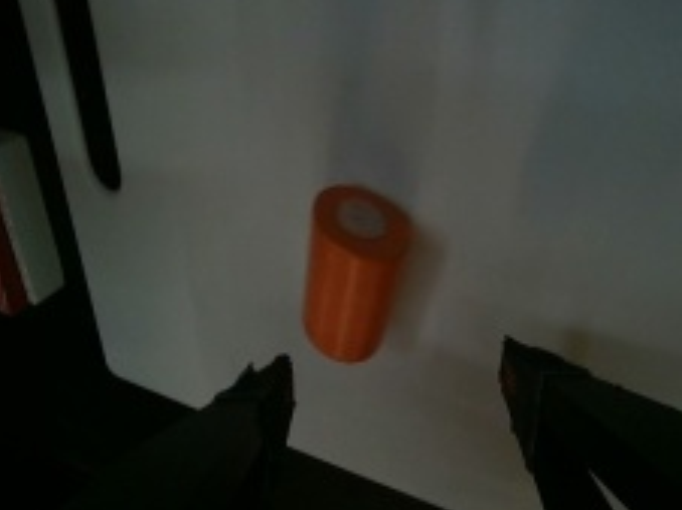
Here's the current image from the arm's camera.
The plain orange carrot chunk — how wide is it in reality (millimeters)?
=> 34 millimetres
